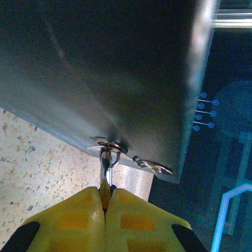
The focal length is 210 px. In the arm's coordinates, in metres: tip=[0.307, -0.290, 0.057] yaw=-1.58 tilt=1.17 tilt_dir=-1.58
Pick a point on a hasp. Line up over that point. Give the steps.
Hasp: at (110, 146)
Where the gripper would land: (27, 173)
Gap right in the image ≈ 0.012 m
Gap up in the image ≈ 0.021 m
Image right, in the arm's axes = (cos(yaw), sin(yaw)) = (cos(-1.58), sin(-1.58)) = (-0.009, -1.000)
Image up, in the arm's axes = (-sin(yaw), cos(yaw)) = (1.000, -0.009)
Move = gap right × image right + gap up × image up = 0.012 × (-0.009, -1.000) + 0.021 × (1.000, -0.009) = (0.021, -0.012) m
Goal = tip + move = (0.307, -0.290) + (0.021, -0.012) = (0.328, -0.302) m
Length of the move = √(0.021² + (-0.012)²) = 0.024 m
Lined up already (within 0.02 m)? 0.024 ≥ 0.02, so no
